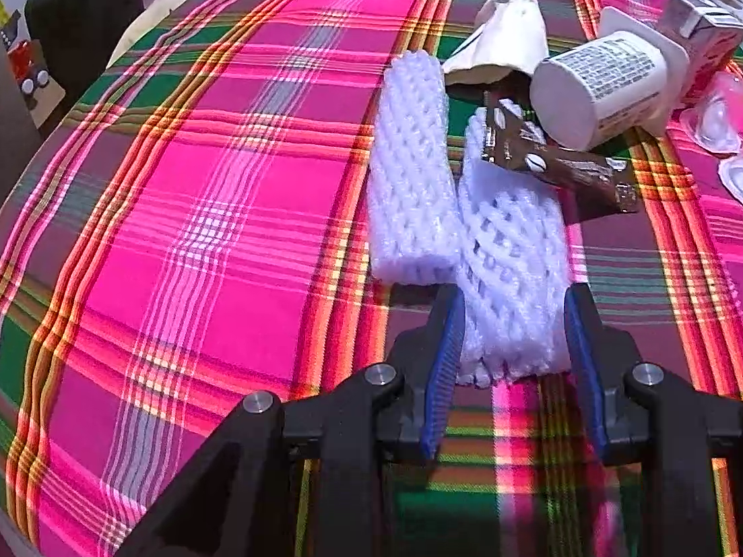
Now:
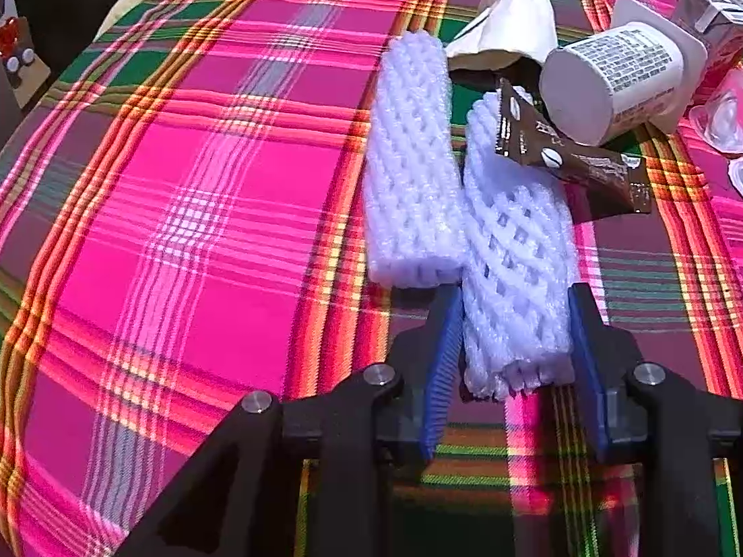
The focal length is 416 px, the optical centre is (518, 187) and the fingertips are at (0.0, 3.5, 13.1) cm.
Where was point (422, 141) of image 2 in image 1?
[421, 152]
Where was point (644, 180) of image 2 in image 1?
[632, 181]
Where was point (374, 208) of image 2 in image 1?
[377, 212]
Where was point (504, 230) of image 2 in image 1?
[486, 234]
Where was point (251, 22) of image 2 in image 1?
[260, 45]
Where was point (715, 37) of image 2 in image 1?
[700, 41]
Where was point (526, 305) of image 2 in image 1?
[515, 301]
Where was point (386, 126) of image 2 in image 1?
[388, 139]
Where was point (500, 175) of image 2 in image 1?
[489, 181]
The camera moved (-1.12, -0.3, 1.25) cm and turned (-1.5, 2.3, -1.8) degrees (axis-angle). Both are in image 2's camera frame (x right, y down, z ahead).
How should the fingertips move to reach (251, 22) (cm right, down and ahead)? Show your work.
Match in image 1: (260, 45)
Lens distortion: too large to triangulate
Depth by eye: about 21.3 cm
Right of the camera: about -17.3 cm
Down from the camera: about -10.7 cm
Offset = (right, down, depth) - fingertips = (-17.3, -10.7, 21.3) - (0.0, 3.5, 13.1) = (-17.3, -14.2, 8.2) cm
If I closed now, would that point be between the fingertips? no
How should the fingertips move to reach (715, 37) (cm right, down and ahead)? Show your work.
Match in image 1: (700, 41)
Lens distortion: too large to triangulate
Depth by eye: about 20.3 cm
Right of the camera: about 11.0 cm
Down from the camera: about -8.4 cm
Offset = (right, down, depth) - fingertips = (11.0, -8.4, 20.3) - (0.0, 3.5, 13.1) = (11.0, -11.9, 7.2) cm
If I closed now, would that point be between the fingertips? no
